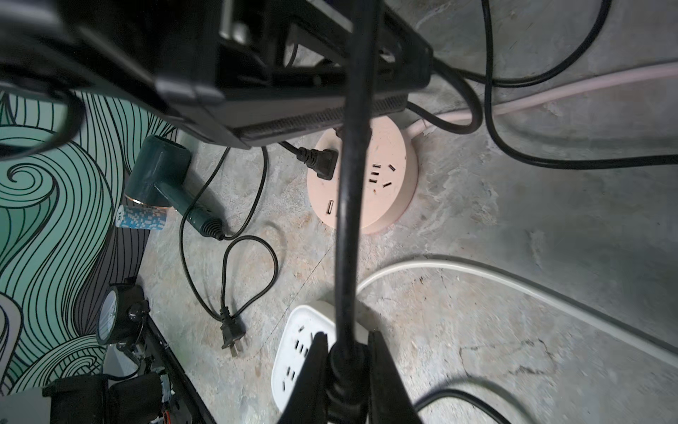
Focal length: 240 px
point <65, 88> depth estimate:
77mm
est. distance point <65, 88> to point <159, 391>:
447mm
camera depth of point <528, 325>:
159mm
